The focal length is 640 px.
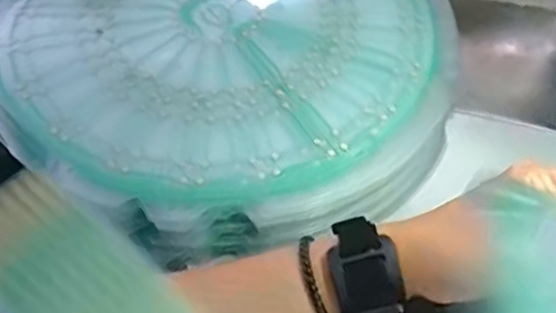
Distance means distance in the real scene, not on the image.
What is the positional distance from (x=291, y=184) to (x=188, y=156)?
70mm

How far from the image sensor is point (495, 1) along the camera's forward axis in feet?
2.101

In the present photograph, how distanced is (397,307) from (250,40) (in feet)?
0.790

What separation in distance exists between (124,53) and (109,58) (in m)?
0.012

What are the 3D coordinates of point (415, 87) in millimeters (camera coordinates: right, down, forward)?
(99, -50, 466)

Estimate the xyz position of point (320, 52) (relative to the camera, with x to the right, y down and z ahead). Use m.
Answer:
(0.031, -0.078, 0.479)

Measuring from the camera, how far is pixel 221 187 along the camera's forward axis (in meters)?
0.412

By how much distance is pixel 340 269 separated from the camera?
1.124ft

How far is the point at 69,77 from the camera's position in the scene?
0.465 metres

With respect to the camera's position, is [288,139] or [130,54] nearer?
[288,139]

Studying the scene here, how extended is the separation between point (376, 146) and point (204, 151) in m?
0.119

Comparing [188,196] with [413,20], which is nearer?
[188,196]

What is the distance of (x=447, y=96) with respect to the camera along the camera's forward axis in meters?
0.471

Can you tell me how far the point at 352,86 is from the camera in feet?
1.530

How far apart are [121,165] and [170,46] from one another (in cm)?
11.8

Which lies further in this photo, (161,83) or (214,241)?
(161,83)

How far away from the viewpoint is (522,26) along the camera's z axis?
62.7cm

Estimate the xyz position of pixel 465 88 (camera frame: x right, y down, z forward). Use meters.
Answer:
(0.161, -0.059, 0.559)

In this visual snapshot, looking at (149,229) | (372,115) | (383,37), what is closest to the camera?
(149,229)

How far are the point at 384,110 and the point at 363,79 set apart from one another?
0.032 m

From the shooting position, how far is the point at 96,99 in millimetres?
452

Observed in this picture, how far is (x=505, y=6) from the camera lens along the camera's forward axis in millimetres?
638

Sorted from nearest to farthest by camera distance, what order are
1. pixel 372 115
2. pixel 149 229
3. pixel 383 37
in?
pixel 149 229
pixel 372 115
pixel 383 37
